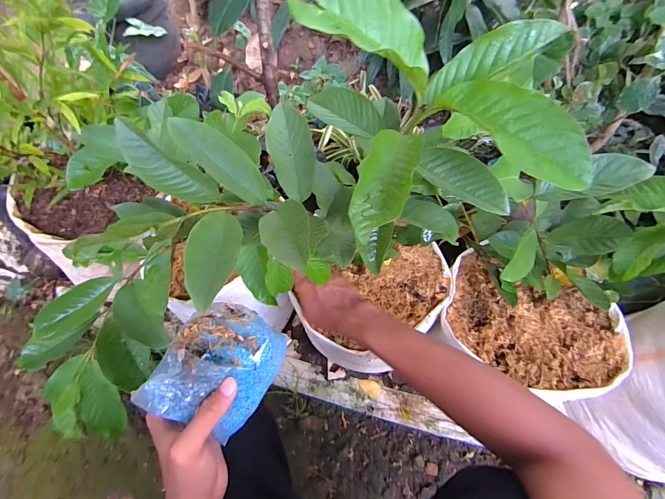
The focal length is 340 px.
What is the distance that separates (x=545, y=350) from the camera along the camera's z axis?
53.1 centimetres

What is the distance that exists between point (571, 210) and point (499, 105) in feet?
1.08

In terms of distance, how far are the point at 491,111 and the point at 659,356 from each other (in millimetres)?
566

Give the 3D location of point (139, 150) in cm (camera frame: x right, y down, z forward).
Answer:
(-17.4, -8.9, 30.4)

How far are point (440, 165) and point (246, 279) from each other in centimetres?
26.0

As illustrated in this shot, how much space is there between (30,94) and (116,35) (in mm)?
524

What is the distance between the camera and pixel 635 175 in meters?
0.34

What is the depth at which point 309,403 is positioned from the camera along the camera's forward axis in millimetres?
718

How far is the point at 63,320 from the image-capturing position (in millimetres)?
410

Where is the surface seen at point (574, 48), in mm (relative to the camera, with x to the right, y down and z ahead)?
(466, -386, 650)

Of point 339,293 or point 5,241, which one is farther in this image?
point 5,241

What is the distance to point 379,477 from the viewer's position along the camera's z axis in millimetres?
654

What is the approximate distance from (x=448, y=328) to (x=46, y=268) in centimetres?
94.5

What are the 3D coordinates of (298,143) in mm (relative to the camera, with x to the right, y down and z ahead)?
(-36, -114, 362)

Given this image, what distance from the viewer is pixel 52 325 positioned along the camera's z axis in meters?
0.41

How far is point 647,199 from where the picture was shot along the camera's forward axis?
14.22 inches

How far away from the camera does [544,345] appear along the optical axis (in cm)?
53.6

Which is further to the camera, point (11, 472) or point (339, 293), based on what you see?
point (11, 472)

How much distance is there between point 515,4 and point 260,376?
0.82 m

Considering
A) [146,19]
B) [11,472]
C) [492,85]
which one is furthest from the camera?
[146,19]

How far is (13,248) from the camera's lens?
91.5 cm

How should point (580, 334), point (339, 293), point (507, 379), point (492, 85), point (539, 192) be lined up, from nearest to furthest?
point (492, 85), point (507, 379), point (539, 192), point (339, 293), point (580, 334)
